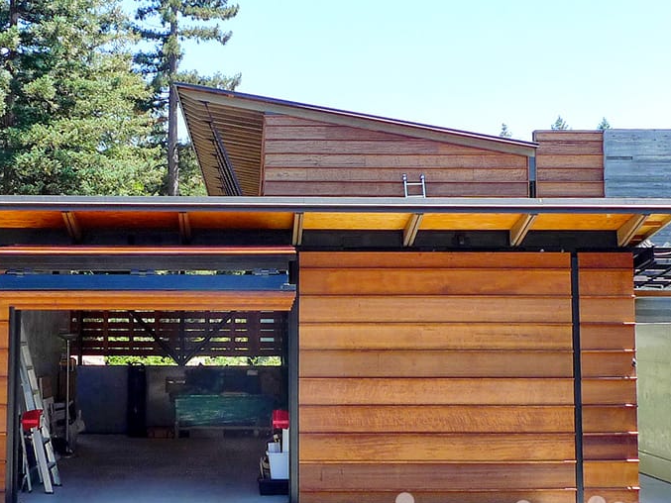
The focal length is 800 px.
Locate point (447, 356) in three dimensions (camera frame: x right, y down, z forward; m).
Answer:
(1.07, 1.02, 7.74)

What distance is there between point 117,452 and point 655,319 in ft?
37.9

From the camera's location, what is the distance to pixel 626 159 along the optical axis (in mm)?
16541

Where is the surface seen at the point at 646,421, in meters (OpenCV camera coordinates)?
(3.85, 2.11, 10.10)

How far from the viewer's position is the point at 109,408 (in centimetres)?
1293

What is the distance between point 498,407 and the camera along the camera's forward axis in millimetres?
7714

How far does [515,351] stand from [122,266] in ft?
12.5

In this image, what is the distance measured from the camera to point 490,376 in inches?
305

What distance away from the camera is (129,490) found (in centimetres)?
834

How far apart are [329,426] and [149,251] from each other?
93.0 inches

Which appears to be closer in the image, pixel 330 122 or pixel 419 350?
pixel 419 350

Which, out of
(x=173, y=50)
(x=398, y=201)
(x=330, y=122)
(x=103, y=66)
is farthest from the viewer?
(x=173, y=50)

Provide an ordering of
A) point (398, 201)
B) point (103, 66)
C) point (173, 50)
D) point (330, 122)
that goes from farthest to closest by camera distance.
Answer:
point (173, 50), point (103, 66), point (330, 122), point (398, 201)

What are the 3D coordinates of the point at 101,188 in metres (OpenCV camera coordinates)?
(-6.22, -1.68, 20.96)

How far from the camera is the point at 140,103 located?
26.2 meters

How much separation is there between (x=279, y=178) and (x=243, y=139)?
2322mm

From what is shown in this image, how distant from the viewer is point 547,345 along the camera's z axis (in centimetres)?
783

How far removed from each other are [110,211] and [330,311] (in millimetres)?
2264

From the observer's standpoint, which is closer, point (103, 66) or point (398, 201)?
point (398, 201)

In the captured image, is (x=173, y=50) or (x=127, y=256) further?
(x=173, y=50)

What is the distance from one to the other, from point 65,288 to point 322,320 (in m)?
2.41

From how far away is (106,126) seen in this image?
70.1ft

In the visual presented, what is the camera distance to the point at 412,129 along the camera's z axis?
10.1 metres
